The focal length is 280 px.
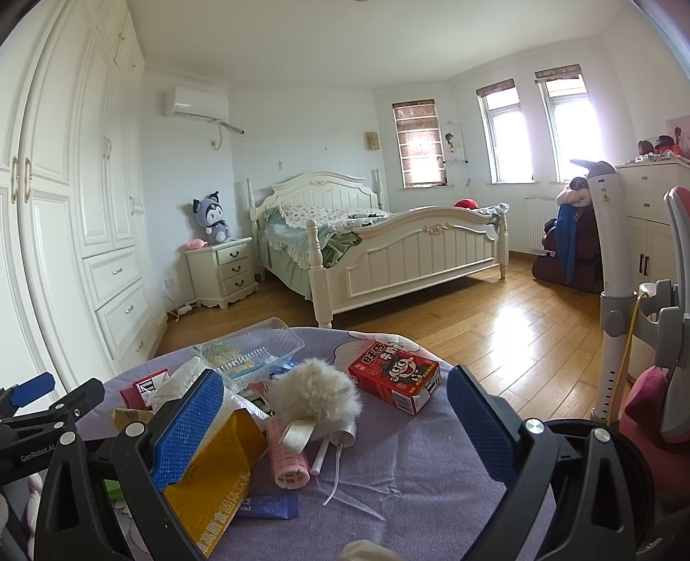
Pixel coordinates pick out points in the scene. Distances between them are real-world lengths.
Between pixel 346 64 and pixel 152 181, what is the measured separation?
2.665 metres

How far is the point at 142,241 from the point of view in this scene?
5.606ft

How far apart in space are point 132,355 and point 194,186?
197.9 cm

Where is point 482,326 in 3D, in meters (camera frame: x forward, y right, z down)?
(1.520, 0.834, 0.267)

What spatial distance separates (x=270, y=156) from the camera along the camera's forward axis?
125.29 inches

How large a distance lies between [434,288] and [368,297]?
82.0cm

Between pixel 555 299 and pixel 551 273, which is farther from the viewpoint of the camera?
pixel 551 273

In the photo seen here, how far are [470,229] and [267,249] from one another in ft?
6.328

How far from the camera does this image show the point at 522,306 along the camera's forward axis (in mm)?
1689

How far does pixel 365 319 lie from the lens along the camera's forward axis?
182.8 centimetres

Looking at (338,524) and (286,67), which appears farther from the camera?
(286,67)

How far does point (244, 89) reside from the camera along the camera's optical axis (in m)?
2.814

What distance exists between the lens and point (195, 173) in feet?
8.136

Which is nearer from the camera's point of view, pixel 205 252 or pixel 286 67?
pixel 205 252

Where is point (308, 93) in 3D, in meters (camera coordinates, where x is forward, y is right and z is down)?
(3.212, -0.470, -2.610)

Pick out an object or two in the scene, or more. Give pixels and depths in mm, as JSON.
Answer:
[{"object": "nightstand", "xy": [222, 272], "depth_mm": 2425}, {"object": "purple tablecloth", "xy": [431, 466], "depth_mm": 171}, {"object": "plush toy", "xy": [211, 218], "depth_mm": 2535}, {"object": "pink hair roller", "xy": [290, 461], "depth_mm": 169}, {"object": "fluffy white pom-pom", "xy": [314, 396], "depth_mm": 193}, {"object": "small blue tube", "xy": [269, 506], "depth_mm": 144}]

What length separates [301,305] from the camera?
223.0 cm

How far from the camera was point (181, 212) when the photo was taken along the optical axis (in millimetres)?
2358
